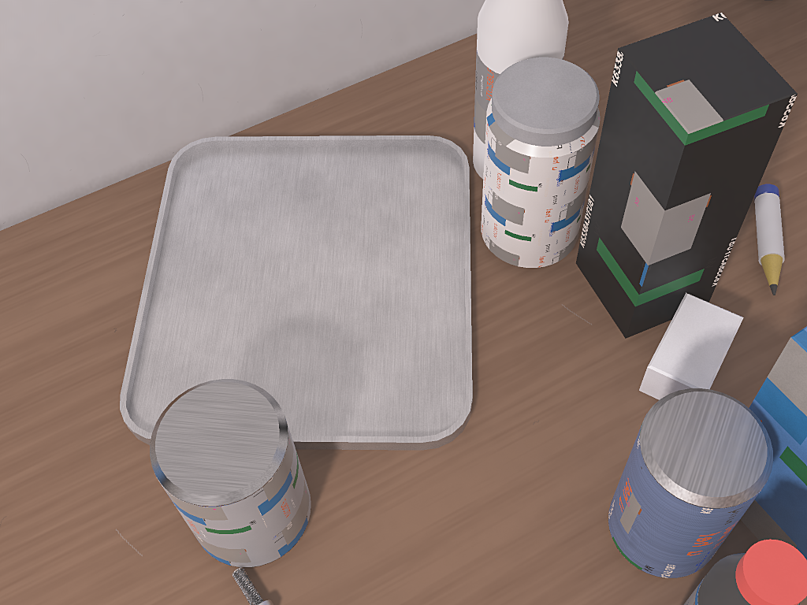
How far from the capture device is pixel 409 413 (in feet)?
2.050

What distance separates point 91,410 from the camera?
2.096 ft

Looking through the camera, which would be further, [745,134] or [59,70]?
[59,70]

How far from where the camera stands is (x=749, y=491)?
464mm

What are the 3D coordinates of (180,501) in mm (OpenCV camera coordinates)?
(-115, 103, 492)

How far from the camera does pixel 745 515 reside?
0.571m

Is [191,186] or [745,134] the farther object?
[191,186]

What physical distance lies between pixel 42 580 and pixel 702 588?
0.383 metres

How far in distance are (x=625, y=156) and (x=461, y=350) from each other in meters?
0.176

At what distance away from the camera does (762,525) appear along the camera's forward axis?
0.559 meters

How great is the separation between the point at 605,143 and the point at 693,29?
84 millimetres

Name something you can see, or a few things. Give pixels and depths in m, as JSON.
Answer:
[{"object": "can", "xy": [232, 471], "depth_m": 0.492}, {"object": "bolt", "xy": [248, 588], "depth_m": 0.558}]

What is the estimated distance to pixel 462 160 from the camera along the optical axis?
732 millimetres

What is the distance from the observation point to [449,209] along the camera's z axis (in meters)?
0.716

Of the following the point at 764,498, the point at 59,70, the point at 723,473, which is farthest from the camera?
the point at 59,70

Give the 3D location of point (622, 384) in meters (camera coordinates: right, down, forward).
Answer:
(0.146, 0.055, 0.634)

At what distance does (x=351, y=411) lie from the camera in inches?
24.70

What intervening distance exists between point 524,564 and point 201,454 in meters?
0.208
